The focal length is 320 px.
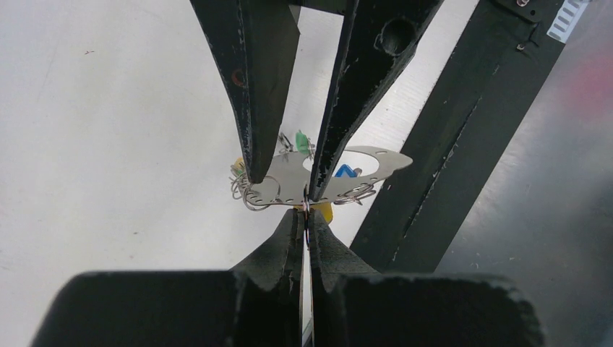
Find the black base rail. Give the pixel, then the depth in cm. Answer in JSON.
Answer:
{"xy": [463, 130], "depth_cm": 41.4}

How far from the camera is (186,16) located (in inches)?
14.95

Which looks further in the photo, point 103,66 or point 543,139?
point 543,139

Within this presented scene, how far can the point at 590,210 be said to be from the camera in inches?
17.34

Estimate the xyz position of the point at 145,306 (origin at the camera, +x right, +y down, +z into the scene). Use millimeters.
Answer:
(-17, 13, 32)

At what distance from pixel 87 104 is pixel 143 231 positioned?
0.178m

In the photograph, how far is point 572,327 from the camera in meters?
0.471

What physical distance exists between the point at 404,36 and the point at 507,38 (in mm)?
418

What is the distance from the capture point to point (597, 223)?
44.4 cm

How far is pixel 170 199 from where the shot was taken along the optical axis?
0.418 metres

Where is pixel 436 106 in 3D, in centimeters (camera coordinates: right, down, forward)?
(16.4, -9.2, 40.8)

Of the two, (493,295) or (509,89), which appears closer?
(493,295)

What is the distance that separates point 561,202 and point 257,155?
1.603 ft

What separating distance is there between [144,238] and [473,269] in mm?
464

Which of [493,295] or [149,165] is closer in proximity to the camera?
[493,295]

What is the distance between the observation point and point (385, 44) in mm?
78

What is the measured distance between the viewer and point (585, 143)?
0.424m

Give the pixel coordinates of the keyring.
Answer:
[289, 186]

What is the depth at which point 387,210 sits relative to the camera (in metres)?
0.430
